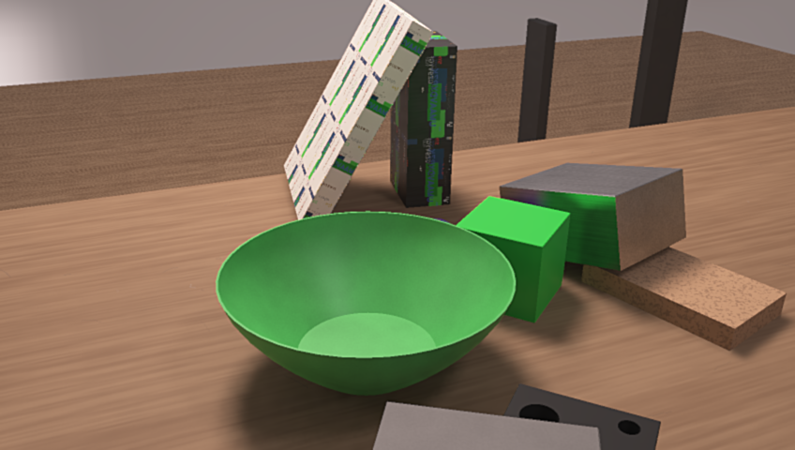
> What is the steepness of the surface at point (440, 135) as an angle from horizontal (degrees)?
Roughly 90°
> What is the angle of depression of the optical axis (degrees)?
Roughly 25°
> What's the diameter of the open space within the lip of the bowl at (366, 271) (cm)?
Roughly 15.5 centimeters
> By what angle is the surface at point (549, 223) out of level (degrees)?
Roughly 0°
